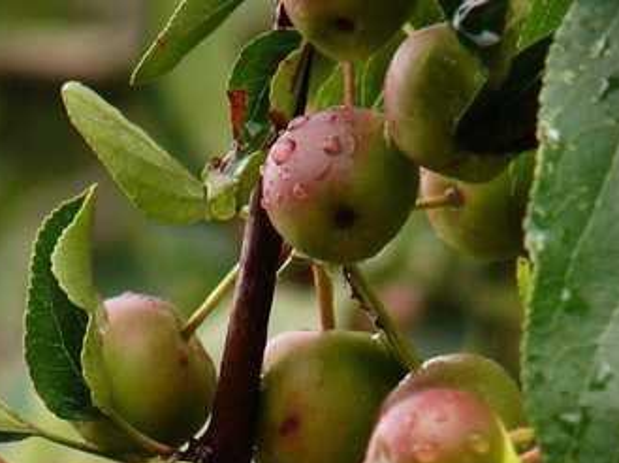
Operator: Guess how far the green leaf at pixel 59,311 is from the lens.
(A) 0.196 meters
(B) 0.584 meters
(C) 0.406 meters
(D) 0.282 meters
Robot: (B)
